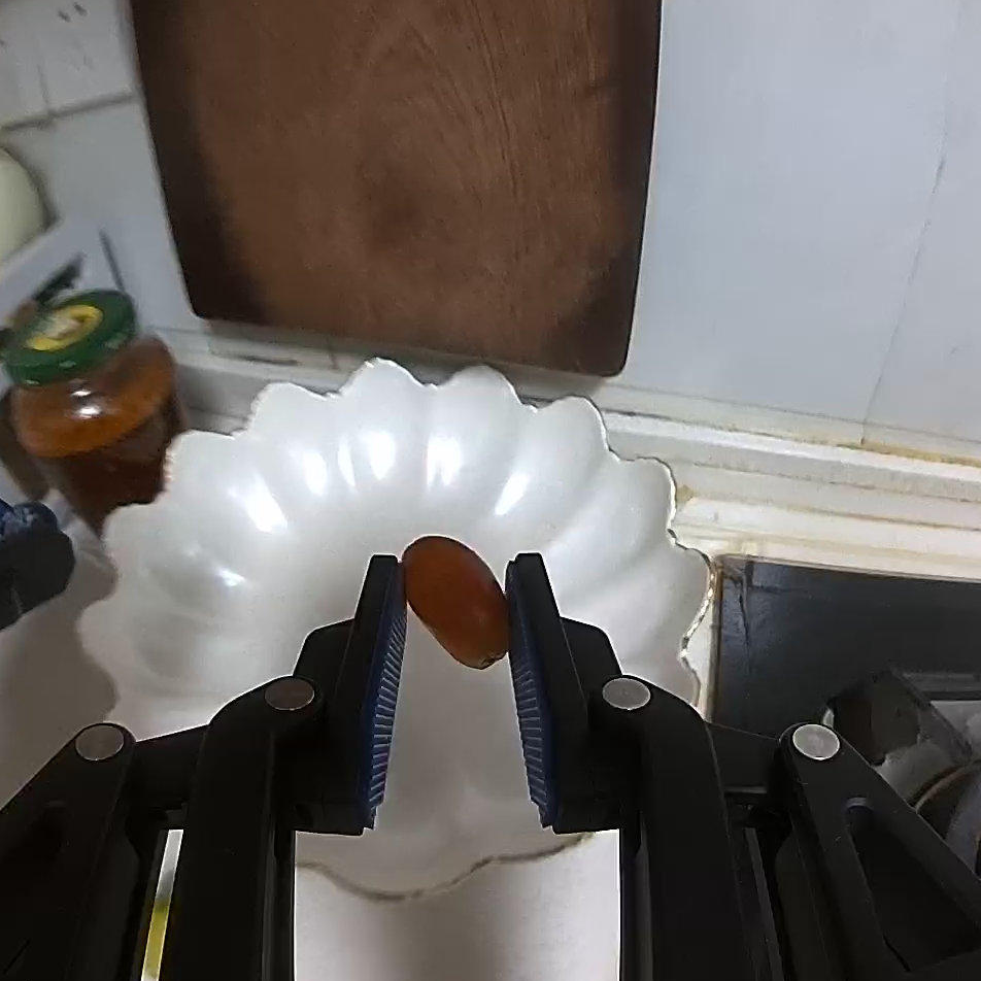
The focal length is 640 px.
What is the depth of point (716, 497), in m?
0.37
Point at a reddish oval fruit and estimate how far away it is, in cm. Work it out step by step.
Pixel: (453, 593)
Endpoints: (426, 626), (490, 570)
Apparent span = √((490 - 426)² + (626 - 570)²) = 85 px
Physical span ≈ 1.6 cm
Depth = focal length · physical span / apparent span = 640 · 1.6 / 85 = 12.0 cm
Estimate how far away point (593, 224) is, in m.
0.27
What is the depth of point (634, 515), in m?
0.30
